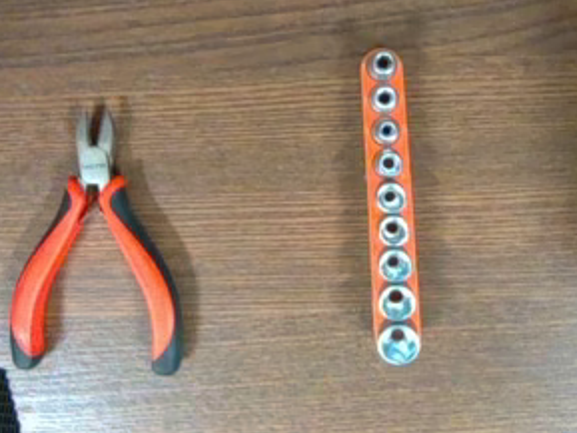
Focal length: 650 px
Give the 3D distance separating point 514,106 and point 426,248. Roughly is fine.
approx 7 centimeters
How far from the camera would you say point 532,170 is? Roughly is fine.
Maybe 25 centimeters.
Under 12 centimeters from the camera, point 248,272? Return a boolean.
False
